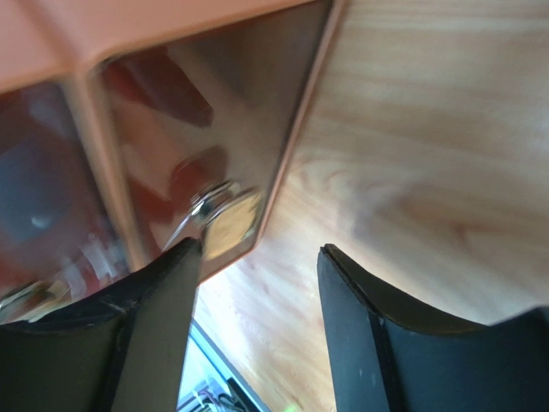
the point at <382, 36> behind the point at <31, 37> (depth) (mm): 36
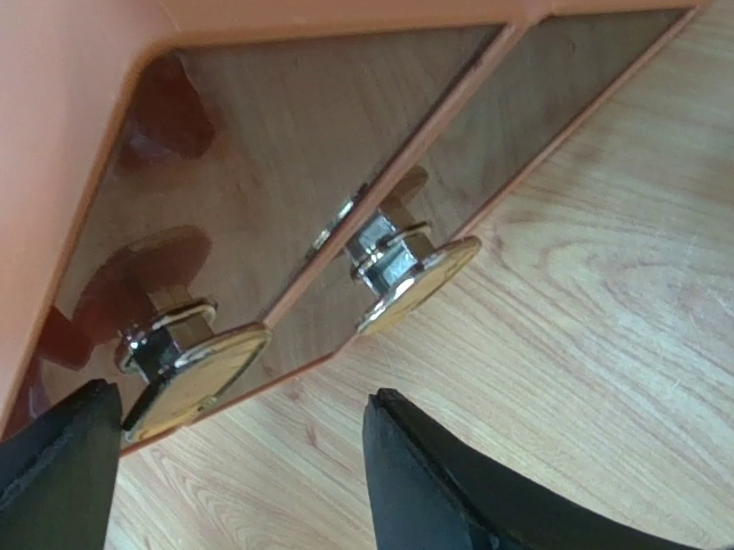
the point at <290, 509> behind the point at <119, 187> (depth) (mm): 243
